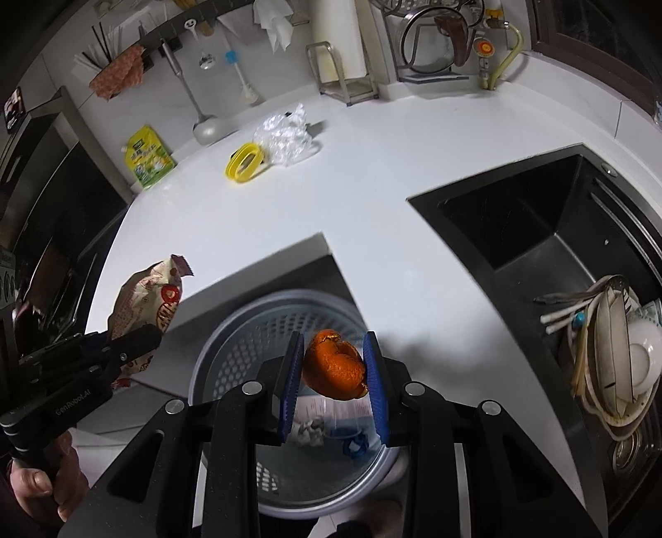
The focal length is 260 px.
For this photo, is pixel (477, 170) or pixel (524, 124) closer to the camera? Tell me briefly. Pixel (477, 170) is the nearer one.
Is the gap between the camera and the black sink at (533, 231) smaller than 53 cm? yes
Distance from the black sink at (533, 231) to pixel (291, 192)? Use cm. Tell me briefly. The distance is about 41.1 cm.
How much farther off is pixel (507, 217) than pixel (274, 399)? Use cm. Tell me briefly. by 21.4 cm
